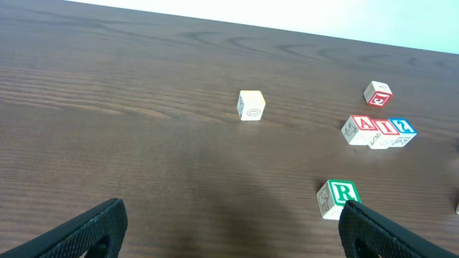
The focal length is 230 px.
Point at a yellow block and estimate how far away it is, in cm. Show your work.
Pixel: (251, 104)
Endpoints: (251, 90), (251, 120)
Apparent size = 120 - 90 = 30 px
Physical size ≈ 4.2 cm
Depth = focal length * physical size / apparent size = 230 * 4.2 / 30 = 32.2 cm
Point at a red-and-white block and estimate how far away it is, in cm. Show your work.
Pixel: (378, 94)
Endpoints: (370, 104), (385, 83)
Apparent size = sqrt((385 - 370)^2 + (104 - 83)^2) = 26 px
Physical size ≈ 4.6 cm
Depth = focal length * physical size / apparent size = 230 * 4.6 / 26 = 40.7 cm
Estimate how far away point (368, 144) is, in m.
0.329
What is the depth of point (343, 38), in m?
0.603
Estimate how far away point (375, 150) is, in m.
0.328
